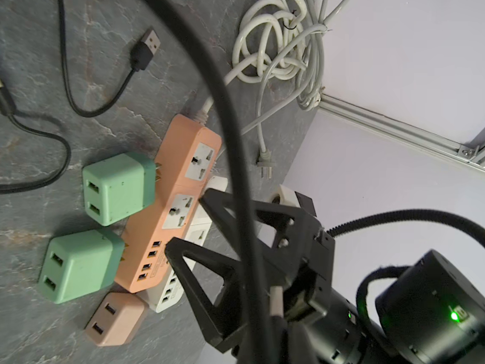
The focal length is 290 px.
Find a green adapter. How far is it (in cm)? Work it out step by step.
Position in the image: (117, 180)
Edge pixels: (109, 158), (130, 215)
Size in the image = √((130 − 109)² + (215 − 158)²) = 61 px
Real size ≈ 4.4 cm
Distance = focal length × real size ÷ size in the image = 290 × 4.4 ÷ 61 = 20.9 cm
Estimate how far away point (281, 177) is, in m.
0.691
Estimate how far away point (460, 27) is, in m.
0.434
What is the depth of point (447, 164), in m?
0.706
